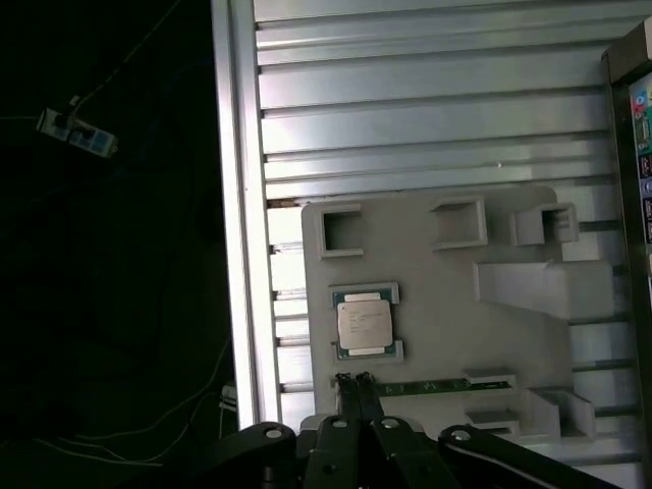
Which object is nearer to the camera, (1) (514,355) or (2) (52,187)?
(1) (514,355)

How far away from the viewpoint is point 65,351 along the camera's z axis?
1177 millimetres

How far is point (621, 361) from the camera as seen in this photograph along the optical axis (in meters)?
0.341

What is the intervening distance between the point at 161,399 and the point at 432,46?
116.8 cm

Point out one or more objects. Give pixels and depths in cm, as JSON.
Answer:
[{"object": "cpu", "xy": [366, 324], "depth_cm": 32.5}]

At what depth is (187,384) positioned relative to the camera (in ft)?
3.825

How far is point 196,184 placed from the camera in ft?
3.868

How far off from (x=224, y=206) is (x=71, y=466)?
4.110 ft

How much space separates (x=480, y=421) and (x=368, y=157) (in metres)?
0.238

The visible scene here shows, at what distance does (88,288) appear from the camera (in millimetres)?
1178

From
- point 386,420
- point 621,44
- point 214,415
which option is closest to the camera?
point 386,420

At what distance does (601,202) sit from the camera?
1.128 ft

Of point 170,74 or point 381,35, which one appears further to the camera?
point 170,74

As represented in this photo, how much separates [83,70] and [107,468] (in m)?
1.182

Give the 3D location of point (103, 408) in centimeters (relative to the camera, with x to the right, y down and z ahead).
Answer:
(-64.8, 45.8, 117.4)

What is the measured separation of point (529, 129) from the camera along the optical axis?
0.348 metres

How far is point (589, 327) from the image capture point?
34.2 cm

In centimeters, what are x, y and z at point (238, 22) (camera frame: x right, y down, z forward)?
(-7.6, -20.5, 35.7)
